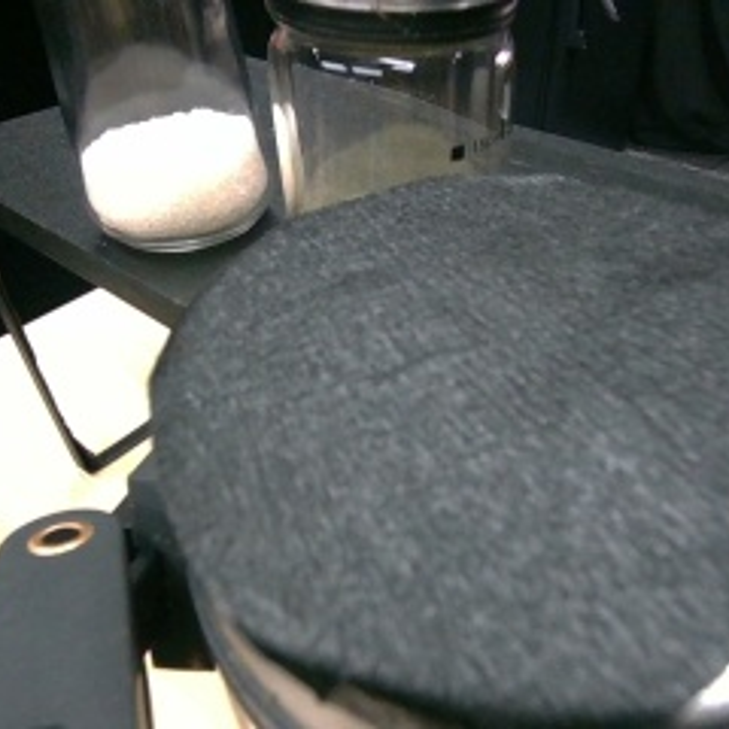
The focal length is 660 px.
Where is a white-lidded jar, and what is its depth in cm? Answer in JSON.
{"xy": [141, 53], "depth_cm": 19.2}
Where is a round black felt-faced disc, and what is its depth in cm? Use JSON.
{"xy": [533, 554], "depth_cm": 5.5}
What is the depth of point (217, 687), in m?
0.331
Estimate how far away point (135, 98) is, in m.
0.199
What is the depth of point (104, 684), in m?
0.059
